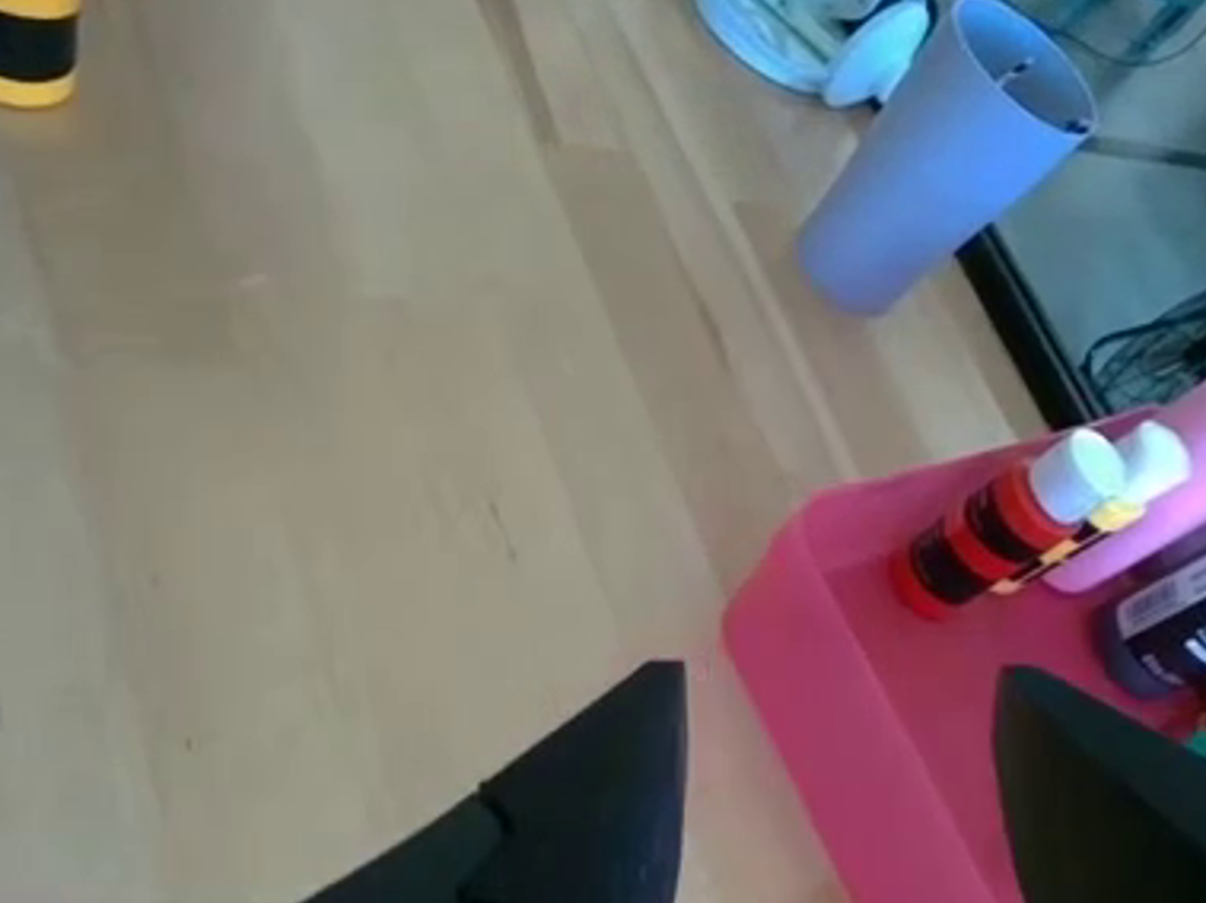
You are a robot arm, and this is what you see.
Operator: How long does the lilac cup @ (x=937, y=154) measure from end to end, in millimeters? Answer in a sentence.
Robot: Lengthwise, the lilac cup @ (x=937, y=154) comes in at around 145 mm.
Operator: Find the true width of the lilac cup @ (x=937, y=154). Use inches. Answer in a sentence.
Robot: The lilac cup @ (x=937, y=154) is approximately 2.5 in in width.
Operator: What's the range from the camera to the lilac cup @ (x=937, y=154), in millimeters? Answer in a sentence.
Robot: The lilac cup @ (x=937, y=154) sits 424 mm from the camera.
